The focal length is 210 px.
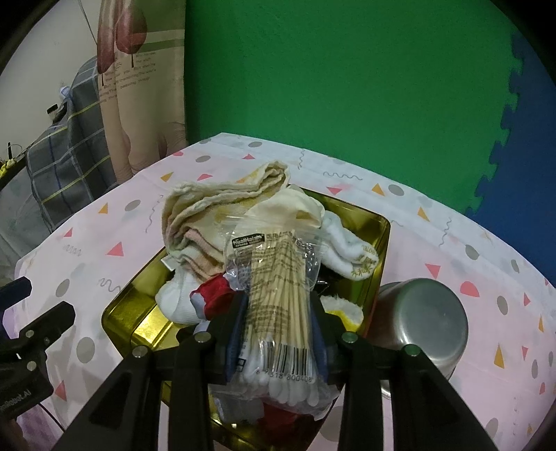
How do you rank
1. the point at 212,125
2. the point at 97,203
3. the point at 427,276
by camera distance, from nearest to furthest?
1. the point at 427,276
2. the point at 97,203
3. the point at 212,125

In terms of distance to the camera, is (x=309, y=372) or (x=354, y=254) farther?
(x=354, y=254)

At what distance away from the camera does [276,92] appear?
39.3 centimetres

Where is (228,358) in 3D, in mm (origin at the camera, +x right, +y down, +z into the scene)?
(-17, 44, 70)

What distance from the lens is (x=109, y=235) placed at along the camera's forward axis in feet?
0.833

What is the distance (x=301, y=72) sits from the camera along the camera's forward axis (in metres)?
0.333

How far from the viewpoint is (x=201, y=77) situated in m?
0.471

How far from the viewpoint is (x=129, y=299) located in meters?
0.151

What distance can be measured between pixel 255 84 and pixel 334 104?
0.201m

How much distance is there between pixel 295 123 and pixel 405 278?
0.377m

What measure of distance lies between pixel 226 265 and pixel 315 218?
0.211ft

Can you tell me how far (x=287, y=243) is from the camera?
0.420ft

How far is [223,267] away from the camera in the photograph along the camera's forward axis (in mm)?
138

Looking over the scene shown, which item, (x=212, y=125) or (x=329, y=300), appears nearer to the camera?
(x=329, y=300)

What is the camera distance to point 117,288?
0.194m

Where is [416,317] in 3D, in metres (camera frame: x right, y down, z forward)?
(0.113, 0.062, 0.134)

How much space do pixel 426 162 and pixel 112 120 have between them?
0.687m

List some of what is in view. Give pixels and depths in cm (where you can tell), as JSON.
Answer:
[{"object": "cloth-filled gold tray", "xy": [377, 239]}, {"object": "green wall", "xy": [330, 87], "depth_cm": 32.2}]
